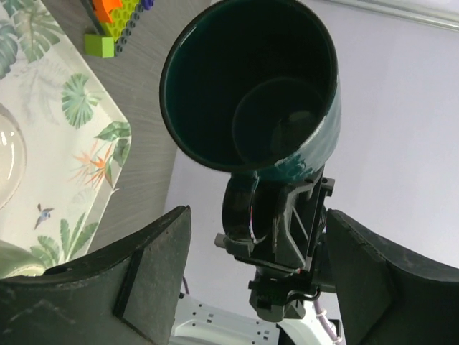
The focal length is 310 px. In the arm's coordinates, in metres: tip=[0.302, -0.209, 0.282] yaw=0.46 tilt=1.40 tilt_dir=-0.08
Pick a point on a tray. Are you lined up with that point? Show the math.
Tray: pixel (22, 65)
Going straight down, the gripper lands at: (243, 208)
Gap right in the image ~ 0.098 m, ignoring height (the point only appears left of the landing spot because of the viewpoint)
Gap up in the image ~ -0.124 m, ignoring height (the point only appears above the landing spot because of the viewpoint)
Image right, in the arm's axes = (cos(yaw), sin(yaw)) = (cos(0.46), sin(0.46)) = (0.896, 0.444)
Image up, in the arm's axes = (-sin(yaw), cos(yaw)) = (-0.444, 0.896)
Move = gap right * image right + gap up * image up = 0.098 * (0.896, 0.444) + (-0.124) * (-0.444, 0.896) = (0.143, -0.068) m
New position = tip + move = (0.302, -0.209) + (0.143, -0.068) = (0.445, -0.277) m
Length of the move = sqrt(0.143**2 + (-0.068)**2) = 0.158 m
Lined up (within 0.02 m)? 0.158 >= 0.02, so no
